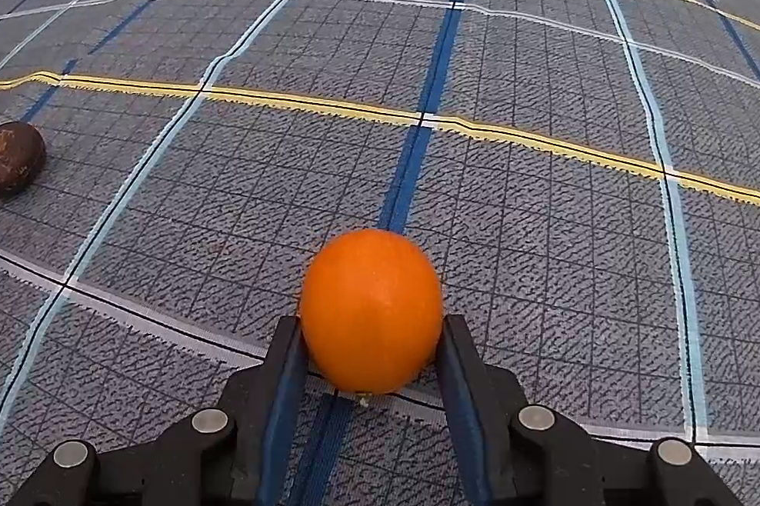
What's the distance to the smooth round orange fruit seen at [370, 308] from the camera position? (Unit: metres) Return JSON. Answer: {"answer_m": 0.100}
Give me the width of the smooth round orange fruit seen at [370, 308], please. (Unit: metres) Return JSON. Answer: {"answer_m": 0.033}
